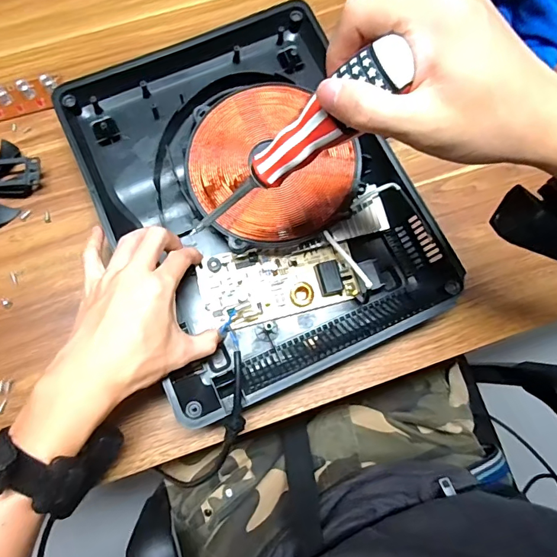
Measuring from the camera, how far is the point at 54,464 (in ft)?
0.910

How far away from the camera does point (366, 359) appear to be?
0.422 m

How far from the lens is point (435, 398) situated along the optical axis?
582 millimetres

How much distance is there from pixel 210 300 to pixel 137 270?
0.087m

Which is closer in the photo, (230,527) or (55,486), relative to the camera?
(55,486)

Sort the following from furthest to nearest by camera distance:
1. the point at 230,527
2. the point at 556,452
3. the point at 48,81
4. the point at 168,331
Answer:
the point at 556,452
the point at 230,527
the point at 48,81
the point at 168,331

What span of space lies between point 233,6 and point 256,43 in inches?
4.43

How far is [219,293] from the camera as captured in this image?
1.322 ft

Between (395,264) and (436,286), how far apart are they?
42 mm

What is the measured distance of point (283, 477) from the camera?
52.7 cm

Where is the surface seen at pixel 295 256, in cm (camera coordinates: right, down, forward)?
(1.5, -2.1, 41.3)

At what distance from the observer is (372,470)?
0.557 meters

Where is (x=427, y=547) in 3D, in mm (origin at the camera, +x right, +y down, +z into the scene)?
(125, 227, 380)

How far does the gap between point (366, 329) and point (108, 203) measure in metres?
0.272

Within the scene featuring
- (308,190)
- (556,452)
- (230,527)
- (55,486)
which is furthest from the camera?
(556,452)

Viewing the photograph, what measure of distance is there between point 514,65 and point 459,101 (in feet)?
0.101

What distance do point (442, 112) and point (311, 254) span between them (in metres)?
0.216

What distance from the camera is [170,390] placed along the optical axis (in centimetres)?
35.2

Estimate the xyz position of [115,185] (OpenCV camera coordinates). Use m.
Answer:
(-0.160, -0.091, 0.416)

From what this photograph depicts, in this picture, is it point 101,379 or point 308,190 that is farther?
point 308,190

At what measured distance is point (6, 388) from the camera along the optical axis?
397mm

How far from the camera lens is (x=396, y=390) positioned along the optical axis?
1.986 feet

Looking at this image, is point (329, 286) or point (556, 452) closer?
point (329, 286)
